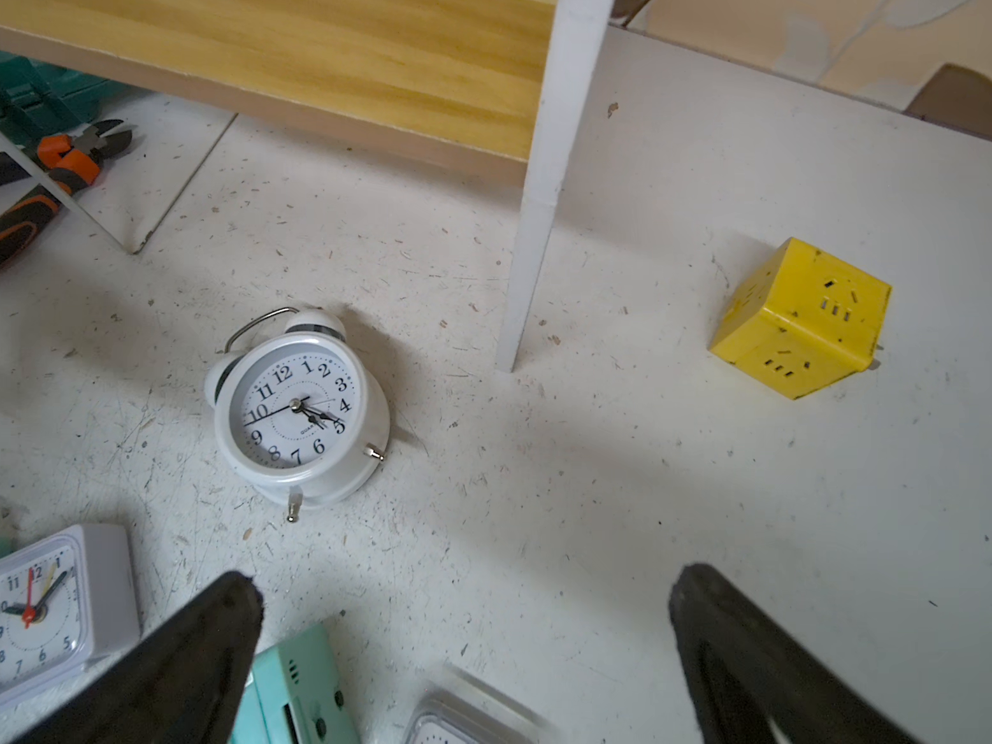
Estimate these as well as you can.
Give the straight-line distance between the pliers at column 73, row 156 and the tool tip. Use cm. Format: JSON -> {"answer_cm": 41.6}
